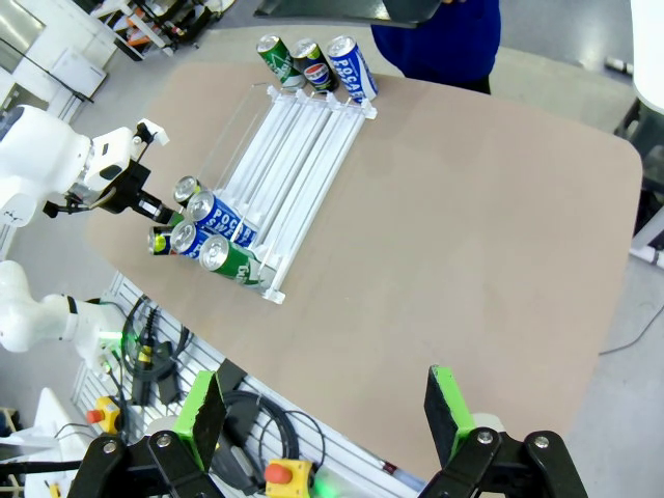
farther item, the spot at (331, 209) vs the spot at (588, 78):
spot at (588, 78)
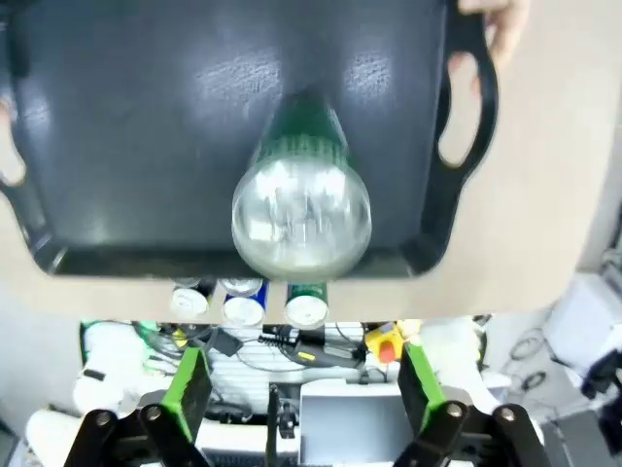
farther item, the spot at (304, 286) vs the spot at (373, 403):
spot at (373, 403)
